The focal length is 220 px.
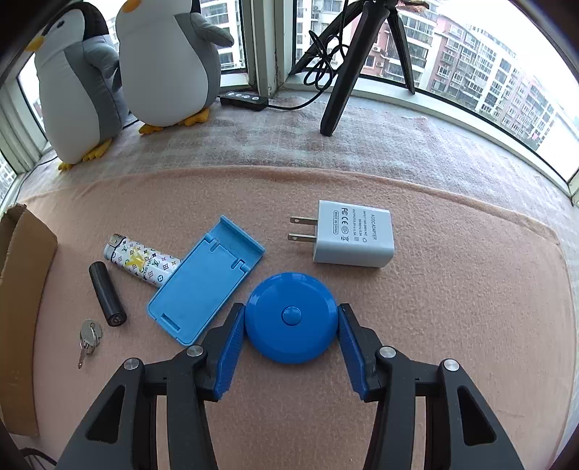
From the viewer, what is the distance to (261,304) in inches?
4.43

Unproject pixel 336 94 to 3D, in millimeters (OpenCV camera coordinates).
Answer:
(44, -150, 173)

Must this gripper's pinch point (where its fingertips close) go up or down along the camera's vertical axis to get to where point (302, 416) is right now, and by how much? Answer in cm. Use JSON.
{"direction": "down", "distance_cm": 5.5}

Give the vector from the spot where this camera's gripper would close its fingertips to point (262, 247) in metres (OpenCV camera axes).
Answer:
(-0.018, -0.039, 0.006)

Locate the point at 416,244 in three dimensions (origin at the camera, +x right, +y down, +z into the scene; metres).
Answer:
(0.093, -0.005, 0.146)

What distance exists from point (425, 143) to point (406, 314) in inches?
8.28

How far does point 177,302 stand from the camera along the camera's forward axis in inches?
4.58

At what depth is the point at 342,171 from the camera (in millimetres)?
173

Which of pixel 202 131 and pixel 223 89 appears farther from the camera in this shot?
pixel 223 89

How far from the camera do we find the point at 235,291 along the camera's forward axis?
0.131 metres

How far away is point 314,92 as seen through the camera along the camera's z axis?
0.821 ft

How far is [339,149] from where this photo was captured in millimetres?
193

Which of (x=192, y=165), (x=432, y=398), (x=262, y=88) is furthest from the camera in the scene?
(x=262, y=88)

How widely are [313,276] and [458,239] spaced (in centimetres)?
12.9

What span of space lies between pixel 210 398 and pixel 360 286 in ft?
0.345

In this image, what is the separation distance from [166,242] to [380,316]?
154 millimetres

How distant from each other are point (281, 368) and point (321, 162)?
0.162 meters

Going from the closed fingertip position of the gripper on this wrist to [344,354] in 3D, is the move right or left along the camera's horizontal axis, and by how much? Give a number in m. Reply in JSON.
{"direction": "right", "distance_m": 0.025}

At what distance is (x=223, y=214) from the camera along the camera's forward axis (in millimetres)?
157

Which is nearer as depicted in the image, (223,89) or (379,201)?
(379,201)

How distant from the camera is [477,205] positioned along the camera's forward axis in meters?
0.166

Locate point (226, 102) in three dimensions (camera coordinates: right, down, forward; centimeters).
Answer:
(-8.5, -19.7, 24.0)

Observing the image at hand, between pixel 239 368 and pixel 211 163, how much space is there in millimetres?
170

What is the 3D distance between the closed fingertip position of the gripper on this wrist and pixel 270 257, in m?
0.037

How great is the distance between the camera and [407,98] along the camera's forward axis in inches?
9.44

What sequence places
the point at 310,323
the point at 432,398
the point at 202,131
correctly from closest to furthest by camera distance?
the point at 432,398 → the point at 310,323 → the point at 202,131

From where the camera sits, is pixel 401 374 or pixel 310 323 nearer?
pixel 401 374
